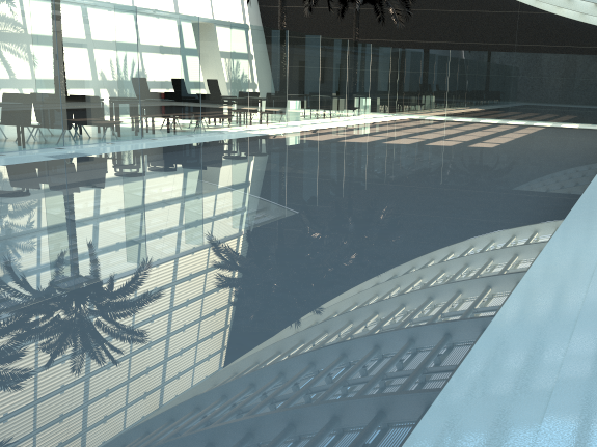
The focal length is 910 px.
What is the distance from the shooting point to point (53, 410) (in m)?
4.24

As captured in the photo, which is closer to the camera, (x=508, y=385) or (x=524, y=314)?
(x=508, y=385)

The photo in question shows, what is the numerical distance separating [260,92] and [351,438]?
23.0 meters

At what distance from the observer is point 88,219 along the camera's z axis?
9.88m

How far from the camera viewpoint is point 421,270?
25.3 feet

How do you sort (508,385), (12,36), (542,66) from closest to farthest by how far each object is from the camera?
(508,385) → (12,36) → (542,66)

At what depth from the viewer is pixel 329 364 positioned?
5.03m

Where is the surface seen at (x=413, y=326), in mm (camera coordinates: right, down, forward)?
(752, 660, 5893)

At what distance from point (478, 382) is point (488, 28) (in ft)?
120

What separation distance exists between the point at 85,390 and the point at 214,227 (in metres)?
5.13

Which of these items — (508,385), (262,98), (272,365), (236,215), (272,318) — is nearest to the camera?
(508,385)

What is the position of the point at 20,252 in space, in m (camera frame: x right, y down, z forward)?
(-2.36, 0.27, 7.99)

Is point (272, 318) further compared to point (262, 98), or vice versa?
point (262, 98)

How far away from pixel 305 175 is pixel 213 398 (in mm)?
10620

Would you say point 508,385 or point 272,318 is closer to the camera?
point 508,385

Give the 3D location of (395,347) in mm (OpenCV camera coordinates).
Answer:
(576, 734, 5381)

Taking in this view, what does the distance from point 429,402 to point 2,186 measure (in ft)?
30.2

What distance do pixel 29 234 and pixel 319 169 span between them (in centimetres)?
776

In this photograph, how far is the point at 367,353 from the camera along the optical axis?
207 inches

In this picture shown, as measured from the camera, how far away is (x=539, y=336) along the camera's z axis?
5.64 meters

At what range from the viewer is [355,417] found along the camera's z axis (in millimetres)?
4207

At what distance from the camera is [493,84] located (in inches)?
1517

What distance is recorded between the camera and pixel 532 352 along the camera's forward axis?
208 inches
